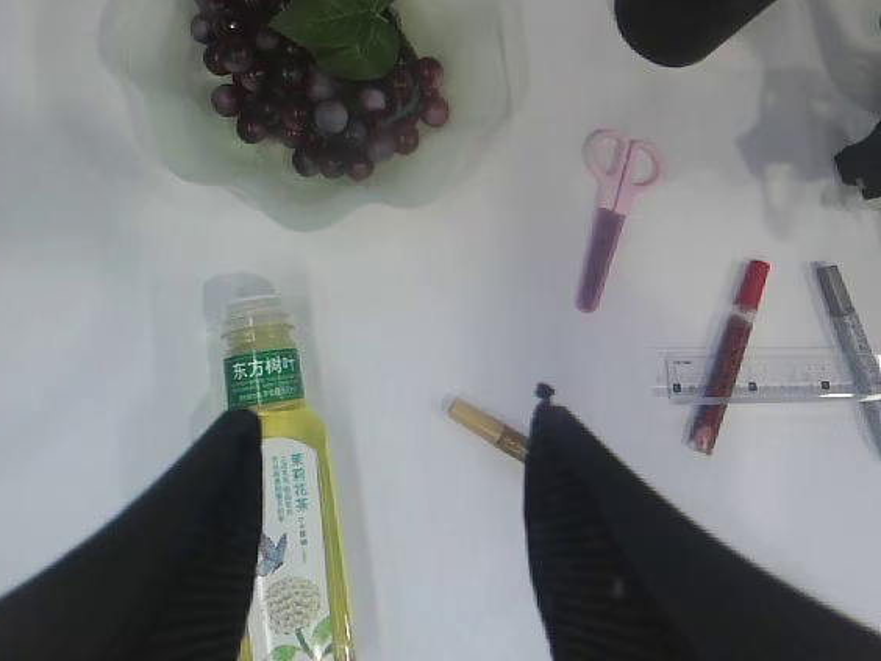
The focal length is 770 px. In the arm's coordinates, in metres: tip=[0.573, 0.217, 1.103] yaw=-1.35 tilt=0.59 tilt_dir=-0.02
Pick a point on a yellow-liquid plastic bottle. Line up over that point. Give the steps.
Yellow-liquid plastic bottle: at (299, 614)
Spot straight below the gripper: (301, 430)
Offset right in the picture ≈ 0.001 m
Offset up in the picture ≈ -0.086 m
Picture right, in the arm's axes = (cos(yaw), sin(yaw)) = (cos(-1.35), sin(-1.35)) = (0.219, -0.976)
Picture up, in the arm's axes = (-sin(yaw), cos(yaw)) = (0.976, 0.219)
Move = offset right * picture right + offset up * picture up = 0.001 * (0.219, -0.976) + (-0.086) * (0.976, 0.219) = (-0.084, -0.020) m
Goal = tip + move = (0.573, 0.217) + (-0.084, -0.020) = (0.489, 0.197) m
Distance to move = sqrt((-0.084)^2 + (-0.020)^2) = 0.086 m
Lined up to begin with (within 0.02 m)? 0.086 >= 0.02, so no
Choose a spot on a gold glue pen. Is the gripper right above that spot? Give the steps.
Gold glue pen: at (463, 411)
Spot straight below the gripper: (301, 430)
Offset right in the picture ≈ 0.098 m
Offset up in the picture ≈ 0.010 m
Picture right, in the arm's axes = (cos(yaw), sin(yaw)) = (cos(-1.35), sin(-1.35)) = (0.219, -0.976)
Picture up, in the arm's axes = (-sin(yaw), cos(yaw)) = (0.976, 0.219)
Move = offset right * picture right + offset up * picture up = 0.098 * (0.219, -0.976) + 0.010 * (0.976, 0.219) = (0.031, -0.093) m
Goal = tip + move = (0.573, 0.217) + (0.031, -0.093) = (0.604, 0.124) m
Distance to move = sqrt(0.031^2 + (-0.093)^2) = 0.098 m
Lined up (within 0.02 m)? 0.098 >= 0.02, so no
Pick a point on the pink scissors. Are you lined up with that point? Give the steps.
Pink scissors: at (625, 164)
Spot straight below the gripper: (301, 430)
Offset right in the picture ≈ 0.212 m
Offset up in the picture ≈ 0.172 m
Picture right, in the arm's axes = (cos(yaw), sin(yaw)) = (cos(-1.35), sin(-1.35)) = (0.219, -0.976)
Picture up, in the arm's axes = (-sin(yaw), cos(yaw)) = (0.976, 0.219)
Move = offset right * picture right + offset up * picture up = 0.212 * (0.219, -0.976) + 0.172 * (0.976, 0.219) = (0.214, -0.169) m
Goal = tip + move = (0.573, 0.217) + (0.214, -0.169) = (0.787, 0.048) m
Distance to move = sqrt(0.214^2 + (-0.169)^2) = 0.273 m
Lined up (within 0.02 m)? 0.273 >= 0.02, so no
